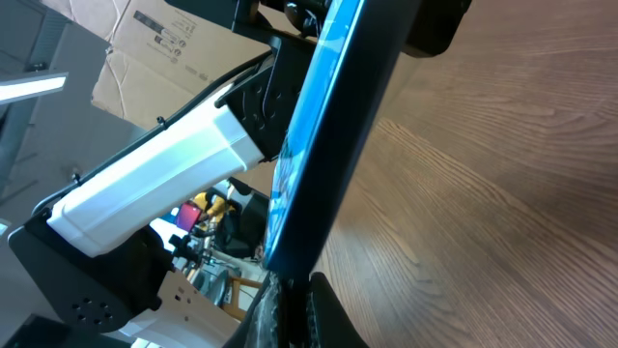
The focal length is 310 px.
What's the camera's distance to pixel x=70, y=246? 261 mm
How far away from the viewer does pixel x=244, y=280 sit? 2188 mm
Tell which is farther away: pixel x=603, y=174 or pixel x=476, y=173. Pixel x=476, y=173
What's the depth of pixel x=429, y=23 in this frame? 118 mm
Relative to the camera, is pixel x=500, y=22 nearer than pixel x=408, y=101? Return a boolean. True
